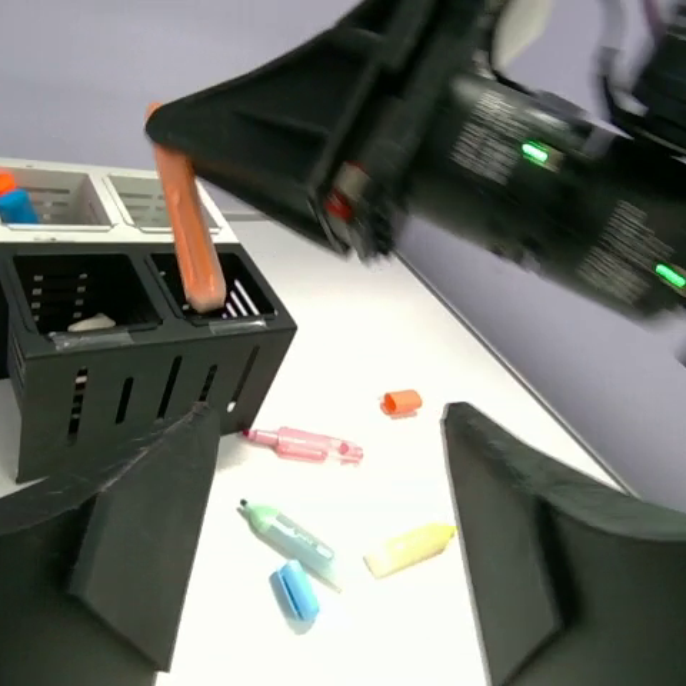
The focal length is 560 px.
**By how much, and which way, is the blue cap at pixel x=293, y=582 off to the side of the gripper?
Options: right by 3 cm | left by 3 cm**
left by 3 cm

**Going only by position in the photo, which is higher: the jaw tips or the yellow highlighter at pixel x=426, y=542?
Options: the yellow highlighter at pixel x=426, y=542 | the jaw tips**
the jaw tips

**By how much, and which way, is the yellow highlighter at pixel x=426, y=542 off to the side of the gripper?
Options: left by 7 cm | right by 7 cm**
right by 7 cm

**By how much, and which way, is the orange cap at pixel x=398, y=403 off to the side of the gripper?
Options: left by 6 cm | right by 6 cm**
right by 6 cm

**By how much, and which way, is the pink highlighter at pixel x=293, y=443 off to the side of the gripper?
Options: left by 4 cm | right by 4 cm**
left by 4 cm

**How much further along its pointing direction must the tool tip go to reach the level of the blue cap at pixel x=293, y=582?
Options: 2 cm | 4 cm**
4 cm

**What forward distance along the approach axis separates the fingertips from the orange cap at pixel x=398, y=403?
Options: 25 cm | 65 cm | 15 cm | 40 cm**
25 cm

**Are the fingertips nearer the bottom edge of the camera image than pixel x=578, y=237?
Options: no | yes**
yes

